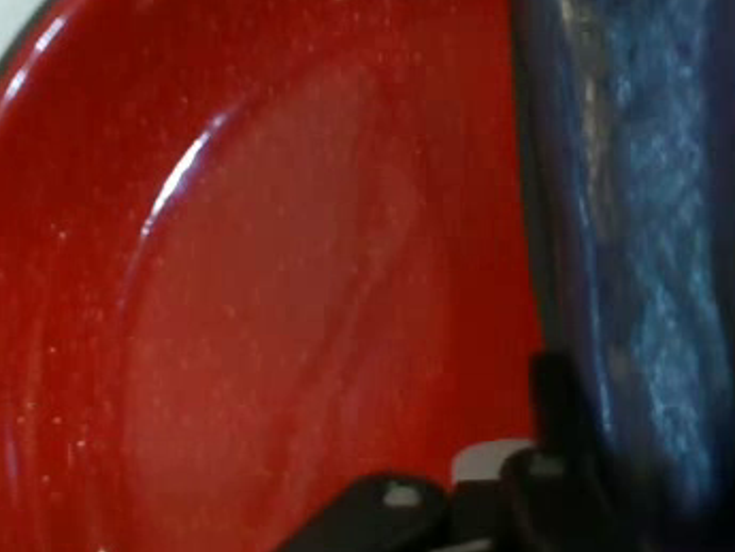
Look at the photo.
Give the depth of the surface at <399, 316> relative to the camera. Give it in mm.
269 mm
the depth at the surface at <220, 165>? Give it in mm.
279 mm
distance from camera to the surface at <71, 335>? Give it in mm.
272 mm
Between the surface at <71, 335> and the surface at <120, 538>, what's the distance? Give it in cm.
4.2 cm
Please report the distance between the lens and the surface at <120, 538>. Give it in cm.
26.6 cm
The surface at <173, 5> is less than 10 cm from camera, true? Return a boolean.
false
